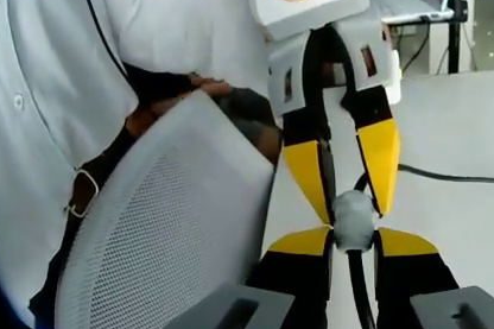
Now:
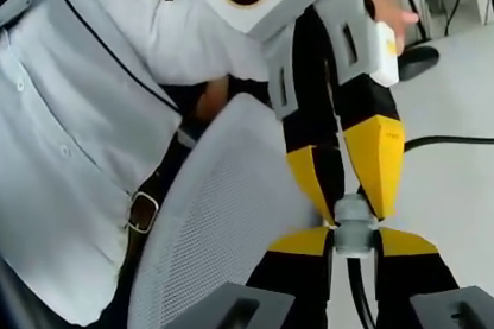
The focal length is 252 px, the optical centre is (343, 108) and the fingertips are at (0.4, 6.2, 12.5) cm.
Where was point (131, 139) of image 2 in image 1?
[90, 111]
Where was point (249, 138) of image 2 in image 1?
[197, 139]
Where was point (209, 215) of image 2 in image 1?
[148, 212]
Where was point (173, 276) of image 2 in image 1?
[105, 271]
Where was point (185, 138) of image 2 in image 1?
[131, 125]
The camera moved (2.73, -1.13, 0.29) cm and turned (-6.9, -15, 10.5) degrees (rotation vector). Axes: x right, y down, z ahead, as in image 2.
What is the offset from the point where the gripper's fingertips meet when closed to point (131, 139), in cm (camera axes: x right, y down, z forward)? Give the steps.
In image 1: (90, 111)
Lens distortion: too large to triangulate
Depth: about 19.6 cm
Right of the camera: about -22.5 cm
Down from the camera: about 3.3 cm
From the fingertips = (right, down, depth) - fingertips = (-22.5, 3.3, 19.6) - (0.4, 6.2, 12.5) = (-22.9, -2.9, 7.1) cm
Between the fingers? no
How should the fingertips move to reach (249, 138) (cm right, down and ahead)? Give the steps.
In image 1: (197, 139)
Lens distortion: too large to triangulate
Depth: about 31.6 cm
Right of the camera: about -12.3 cm
Down from the camera: about 4.0 cm
From the fingertips = (right, down, depth) - fingertips = (-12.3, 4.0, 31.6) - (0.4, 6.2, 12.5) = (-12.7, -2.2, 19.1) cm
Between the fingers? no
